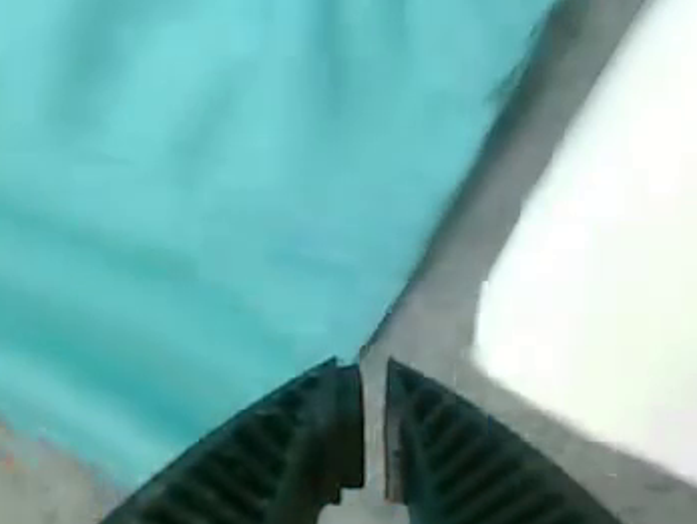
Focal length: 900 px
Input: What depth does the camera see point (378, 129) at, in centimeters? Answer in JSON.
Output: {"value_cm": 17.7}
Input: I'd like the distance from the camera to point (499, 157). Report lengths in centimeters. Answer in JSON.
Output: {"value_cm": 17.7}
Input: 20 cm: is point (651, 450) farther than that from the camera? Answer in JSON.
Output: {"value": false}
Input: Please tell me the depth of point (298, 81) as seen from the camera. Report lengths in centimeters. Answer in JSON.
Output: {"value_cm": 17.6}
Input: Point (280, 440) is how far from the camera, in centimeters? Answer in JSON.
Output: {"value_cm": 11.9}
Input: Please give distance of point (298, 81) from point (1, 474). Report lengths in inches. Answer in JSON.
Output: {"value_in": 4.4}
